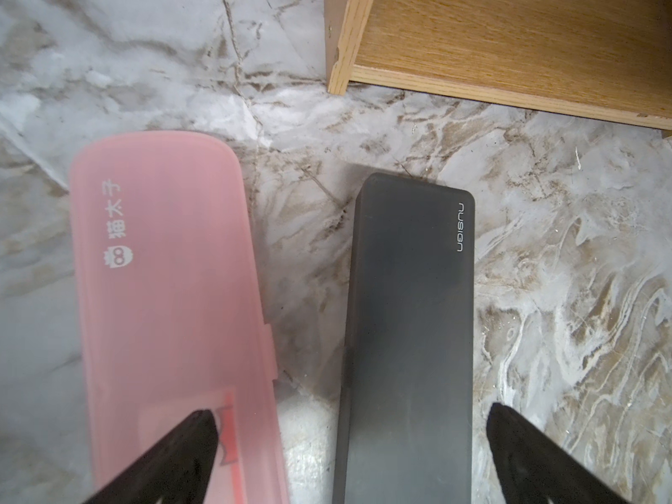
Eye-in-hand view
Looking through the camera, pixel (314, 295) is about 16.2 centimetres away.
The floor black case @ (412, 305) appears at a camera distance of 14.5 centimetres.
Relative to the camera, the pink case @ (163, 283) sits at a depth of 13.1 centimetres.
Pixel (47, 181) lies at roughly 14.7 centimetres from the camera.
The distance from the camera to pixel (530, 388) is 17.9 centimetres.
